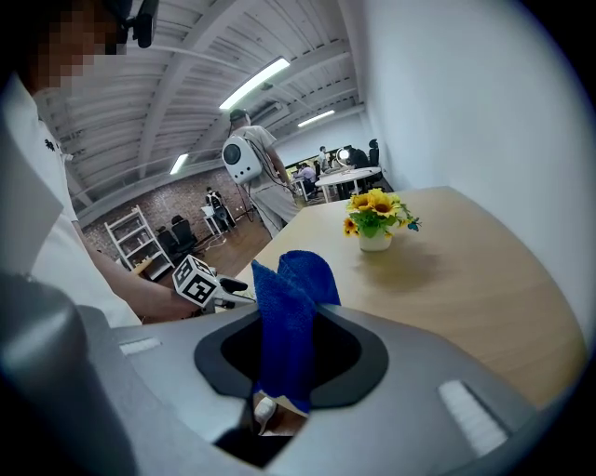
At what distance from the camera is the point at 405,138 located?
109.1cm

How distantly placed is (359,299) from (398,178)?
246.8cm

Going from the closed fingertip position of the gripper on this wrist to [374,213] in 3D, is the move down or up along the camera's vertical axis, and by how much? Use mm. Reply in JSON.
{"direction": "up", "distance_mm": 108}

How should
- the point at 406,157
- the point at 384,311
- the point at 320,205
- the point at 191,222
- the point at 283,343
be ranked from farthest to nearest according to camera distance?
the point at 191,222, the point at 406,157, the point at 320,205, the point at 384,311, the point at 283,343

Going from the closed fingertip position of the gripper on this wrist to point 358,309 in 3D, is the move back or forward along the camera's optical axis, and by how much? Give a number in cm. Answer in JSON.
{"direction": "forward", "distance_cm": 15.7}

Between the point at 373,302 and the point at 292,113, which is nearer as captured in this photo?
the point at 373,302

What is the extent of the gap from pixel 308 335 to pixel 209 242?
4.676 meters

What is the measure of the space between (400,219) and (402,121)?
1521 mm

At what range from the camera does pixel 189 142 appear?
2.804 metres

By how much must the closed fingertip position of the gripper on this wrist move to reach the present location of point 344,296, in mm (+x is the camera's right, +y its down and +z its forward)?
(119, 93, 201)

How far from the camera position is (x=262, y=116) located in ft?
9.652

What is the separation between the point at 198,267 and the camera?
0.256m

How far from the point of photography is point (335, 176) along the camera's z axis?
6.784ft

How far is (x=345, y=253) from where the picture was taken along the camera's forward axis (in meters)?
0.446

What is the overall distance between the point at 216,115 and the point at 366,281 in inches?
156.33

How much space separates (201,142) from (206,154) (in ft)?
3.179

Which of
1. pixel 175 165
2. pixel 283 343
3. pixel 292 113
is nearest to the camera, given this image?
pixel 283 343

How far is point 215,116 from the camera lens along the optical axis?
234.9 cm

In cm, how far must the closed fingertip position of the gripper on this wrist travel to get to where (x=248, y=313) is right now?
3.5

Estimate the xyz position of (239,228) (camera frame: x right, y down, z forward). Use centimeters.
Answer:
(-173.2, -18.6, 409.3)

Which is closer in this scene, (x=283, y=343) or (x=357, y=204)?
(x=283, y=343)

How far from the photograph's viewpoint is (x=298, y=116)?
393.6cm

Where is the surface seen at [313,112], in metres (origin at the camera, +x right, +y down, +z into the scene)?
(0.561, -4.128, 3.877)

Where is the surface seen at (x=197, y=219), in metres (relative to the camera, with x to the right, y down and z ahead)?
(-3.336, -0.489, 4.165)

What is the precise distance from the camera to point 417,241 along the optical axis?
13.87 inches

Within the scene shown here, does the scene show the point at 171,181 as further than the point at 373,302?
Yes

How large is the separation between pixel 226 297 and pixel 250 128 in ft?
4.356
